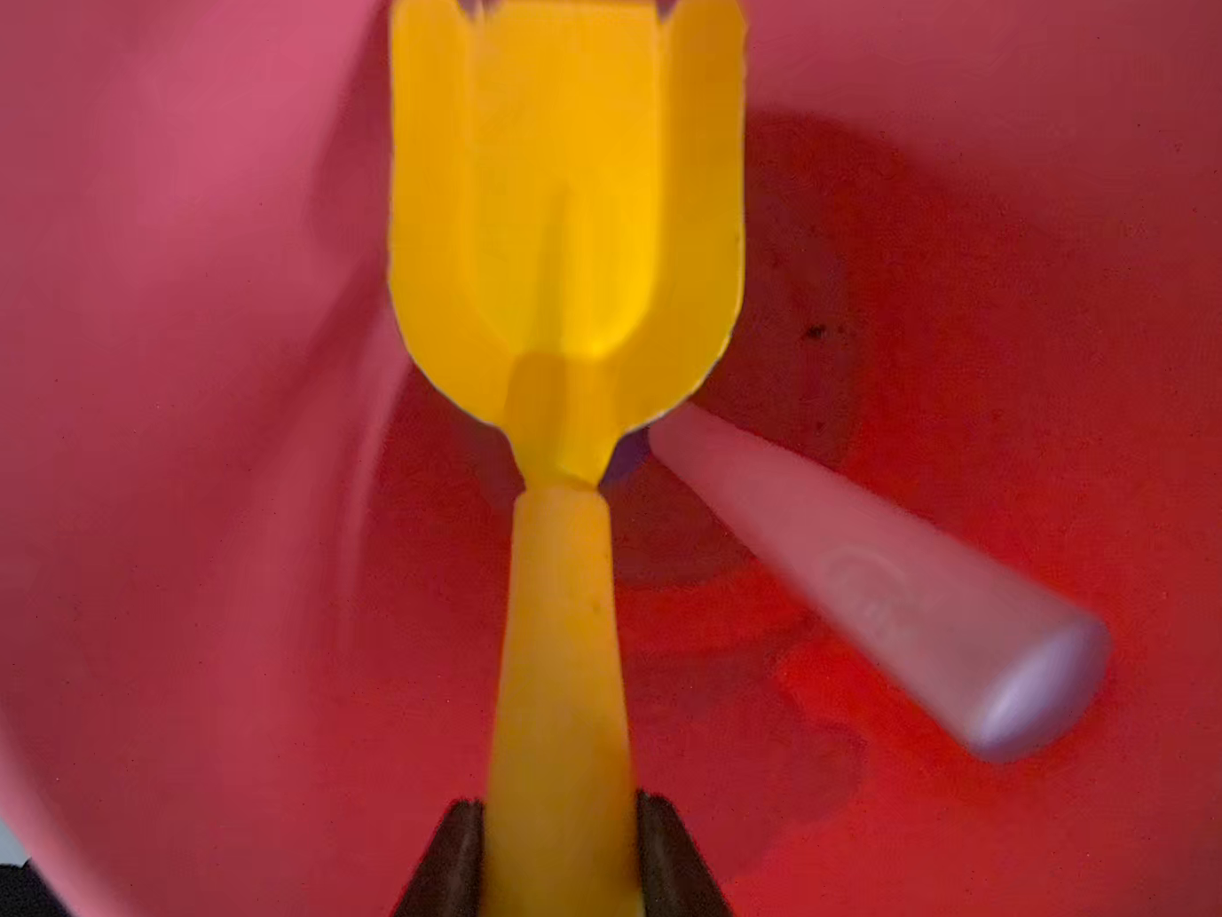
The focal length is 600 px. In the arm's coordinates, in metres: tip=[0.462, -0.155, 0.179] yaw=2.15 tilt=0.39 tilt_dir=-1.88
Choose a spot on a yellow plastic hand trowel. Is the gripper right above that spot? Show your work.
Yellow plastic hand trowel: at (565, 200)
Spot straight below the gripper: (549, 822)
Gap right in the picture ≈ -0.007 m (as if seen from straight overhead; perspective puts the point's pixel right of the landing spot)
Gap up in the picture ≈ 0.099 m
Picture right, in the arm's axes = (cos(yaw), sin(yaw)) = (cos(2.15), sin(2.15)) = (-0.547, 0.837)
Picture up, in the arm's axes = (-sin(yaw), cos(yaw)) = (-0.837, -0.547)
Move = gap right × picture right + gap up × picture up = -0.007 × (-0.547, 0.837) + 0.099 × (-0.837, -0.547) = (-0.079, -0.060) m
Goal = tip + move = (0.462, -0.155) + (-0.079, -0.060) = (0.383, -0.215) m
Length of the move = √((-0.079)² + (-0.060)²) = 0.099 m
Lined up (within 0.02 m)? 0.099 ≥ 0.02, so no
